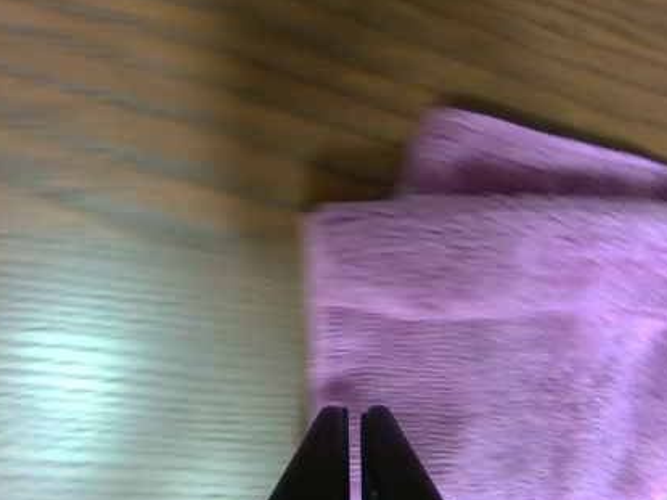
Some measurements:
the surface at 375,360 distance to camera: 18.2 centimeters
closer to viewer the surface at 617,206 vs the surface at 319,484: the surface at 319,484
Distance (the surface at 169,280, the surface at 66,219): 3.4 centimeters
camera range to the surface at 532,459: 20.0 centimeters
